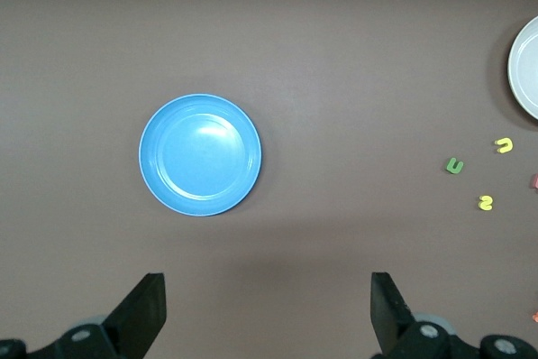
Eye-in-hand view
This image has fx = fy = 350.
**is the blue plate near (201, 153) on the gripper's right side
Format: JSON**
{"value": false}

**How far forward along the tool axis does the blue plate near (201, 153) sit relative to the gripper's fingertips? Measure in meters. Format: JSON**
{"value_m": 0.417}

